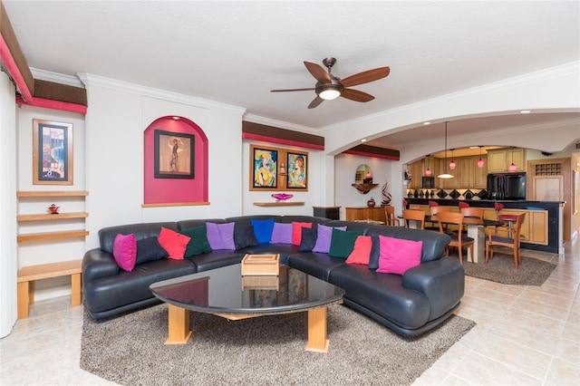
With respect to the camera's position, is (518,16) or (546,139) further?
(546,139)

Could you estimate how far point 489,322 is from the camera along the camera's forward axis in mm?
2631

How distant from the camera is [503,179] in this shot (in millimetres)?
7133

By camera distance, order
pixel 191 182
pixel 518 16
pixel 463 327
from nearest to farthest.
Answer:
1. pixel 518 16
2. pixel 463 327
3. pixel 191 182

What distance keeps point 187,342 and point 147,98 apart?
3207mm

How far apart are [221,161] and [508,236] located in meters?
6.52

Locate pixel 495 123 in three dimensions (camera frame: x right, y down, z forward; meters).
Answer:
(4.19, -1.41, 5.39)

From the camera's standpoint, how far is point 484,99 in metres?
3.52

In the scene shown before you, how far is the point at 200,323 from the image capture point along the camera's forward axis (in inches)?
99.7

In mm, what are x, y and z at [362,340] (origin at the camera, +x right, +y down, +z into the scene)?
(622, 1272, 2283)

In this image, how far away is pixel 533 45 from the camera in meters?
2.52

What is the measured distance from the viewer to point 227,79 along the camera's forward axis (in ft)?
11.1

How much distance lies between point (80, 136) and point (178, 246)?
194 cm

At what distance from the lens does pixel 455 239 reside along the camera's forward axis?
4699 mm

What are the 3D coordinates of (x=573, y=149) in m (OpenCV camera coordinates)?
(6.53, -0.99, 6.10)

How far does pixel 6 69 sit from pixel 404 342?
4.08m

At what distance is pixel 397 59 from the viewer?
283 cm

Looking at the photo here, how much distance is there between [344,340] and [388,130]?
3580mm

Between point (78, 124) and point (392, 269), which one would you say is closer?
point (392, 269)

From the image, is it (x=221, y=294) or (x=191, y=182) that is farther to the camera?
(x=191, y=182)

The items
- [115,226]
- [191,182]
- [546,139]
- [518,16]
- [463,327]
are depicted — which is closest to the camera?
[518,16]

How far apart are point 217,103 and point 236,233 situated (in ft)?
6.94

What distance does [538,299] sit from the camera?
10.4 feet
